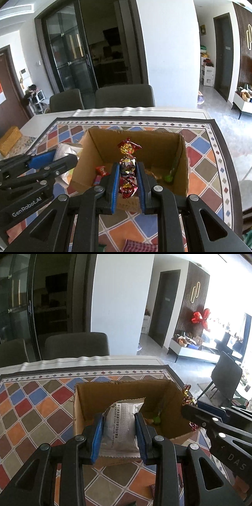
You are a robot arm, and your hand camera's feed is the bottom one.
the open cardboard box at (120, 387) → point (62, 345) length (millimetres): 487
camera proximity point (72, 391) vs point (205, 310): point (72, 391)
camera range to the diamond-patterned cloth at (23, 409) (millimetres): 294
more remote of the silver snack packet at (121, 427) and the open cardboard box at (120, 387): open cardboard box
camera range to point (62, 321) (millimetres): 2477
